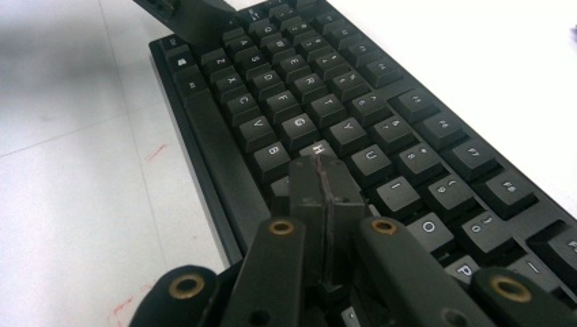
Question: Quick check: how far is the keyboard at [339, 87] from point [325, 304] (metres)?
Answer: 0.106

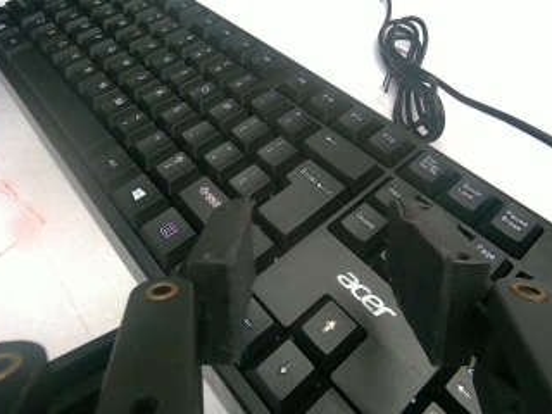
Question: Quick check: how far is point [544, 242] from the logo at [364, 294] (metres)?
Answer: 0.071

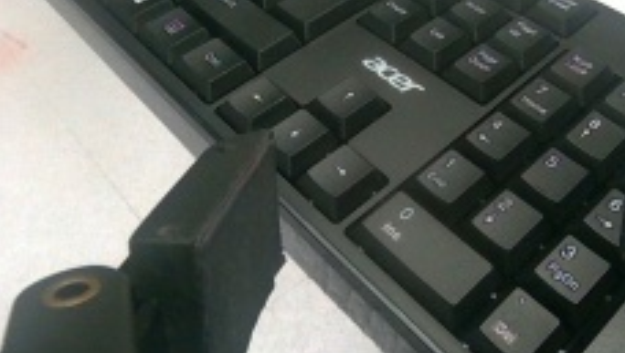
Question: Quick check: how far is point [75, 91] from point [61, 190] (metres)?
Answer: 0.045

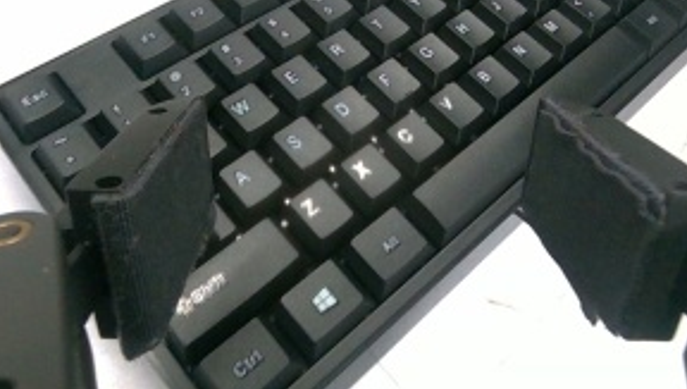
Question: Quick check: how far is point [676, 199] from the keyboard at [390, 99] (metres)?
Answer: 0.098

